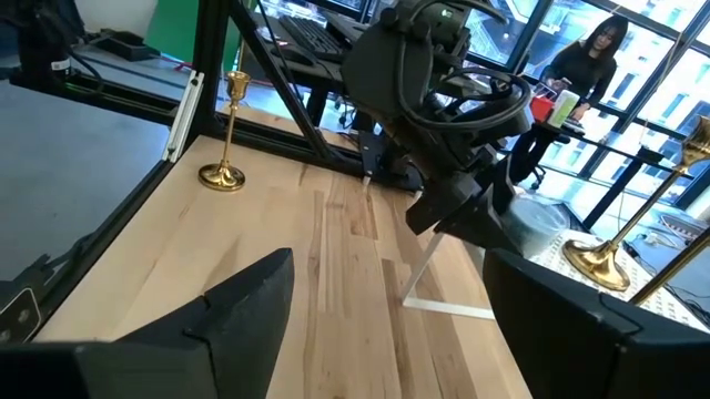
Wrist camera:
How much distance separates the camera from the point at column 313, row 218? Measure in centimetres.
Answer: 53.9 centimetres or so.
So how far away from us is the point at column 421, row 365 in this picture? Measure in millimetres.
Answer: Estimated at 386 millimetres.
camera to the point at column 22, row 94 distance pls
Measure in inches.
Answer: Maybe 83.6 inches.
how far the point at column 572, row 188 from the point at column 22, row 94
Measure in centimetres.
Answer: The distance is about 471.8 centimetres.
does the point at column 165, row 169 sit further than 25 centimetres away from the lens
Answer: yes
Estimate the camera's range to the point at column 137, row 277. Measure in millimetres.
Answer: The depth is 357 millimetres.
